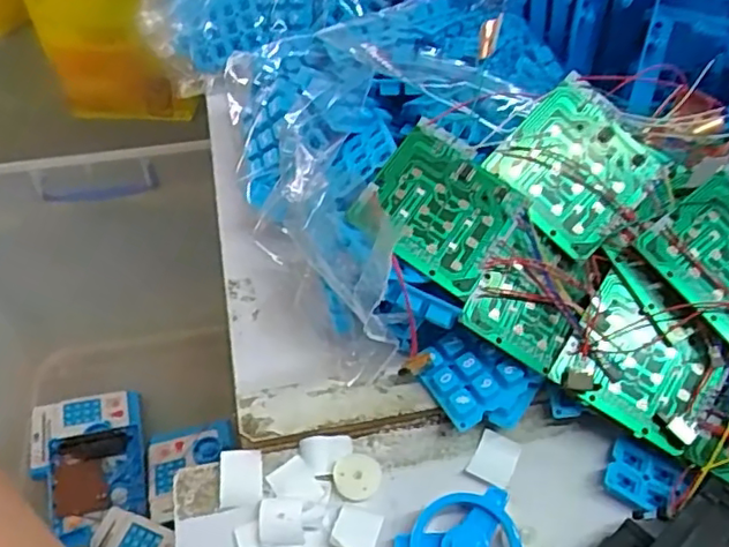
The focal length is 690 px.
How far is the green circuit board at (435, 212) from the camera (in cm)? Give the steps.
Edges: (384, 163), (499, 252)
Real size ~ 7.3 cm
Size in pixels = sqrt((499 - 384)**2 + (252 - 163)**2) = 145 px
Depth = focal length * real size / size in pixels = 690 * 7.3 / 145 = 34.7 cm
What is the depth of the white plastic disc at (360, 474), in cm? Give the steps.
Edges: (331, 475), (382, 475)
Real size ~ 2.5 cm
Size in pixels = 382 - 331 = 51 px
Depth = focal length * real size / size in pixels = 690 * 2.5 / 51 = 33.8 cm
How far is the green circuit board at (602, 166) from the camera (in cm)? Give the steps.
Edges: (537, 102), (654, 217)
Real size ~ 8.5 cm
Size in pixels = sqrt((654 - 537)**2 + (217 - 102)**2) = 164 px
Depth = focal length * real size / size in pixels = 690 * 8.5 / 164 = 35.8 cm
